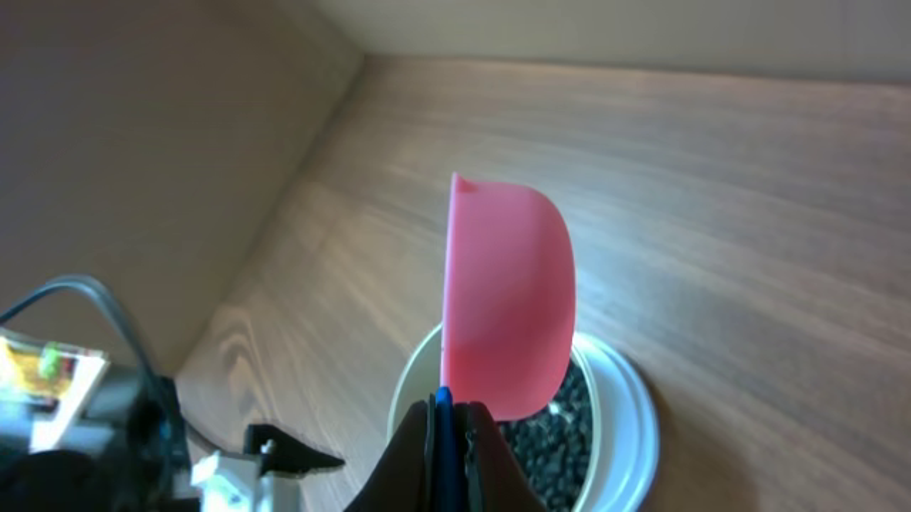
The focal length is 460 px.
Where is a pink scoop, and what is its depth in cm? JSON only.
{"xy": [510, 270], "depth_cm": 12.0}
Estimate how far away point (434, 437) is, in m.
0.080
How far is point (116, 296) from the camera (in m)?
0.834
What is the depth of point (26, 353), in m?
1.912
